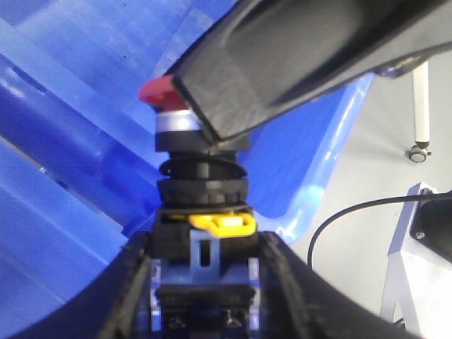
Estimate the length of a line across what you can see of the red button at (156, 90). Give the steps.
Real size ≈ 1.0 cm
Endpoints: (151, 79), (167, 111)
Apparent size = √((167 − 151)² + (111 − 79)²) = 36 px
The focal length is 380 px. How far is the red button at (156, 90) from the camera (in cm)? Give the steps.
Depth = focal length × real size / apparent size = 380 × 1.0 / 36 = 10.6 cm
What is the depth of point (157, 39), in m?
0.471
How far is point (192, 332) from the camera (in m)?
0.116
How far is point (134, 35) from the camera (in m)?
0.459
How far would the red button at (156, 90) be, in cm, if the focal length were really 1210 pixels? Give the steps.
Depth = focal length × real size / apparent size = 1210 × 1.0 / 36 = 33.6 cm
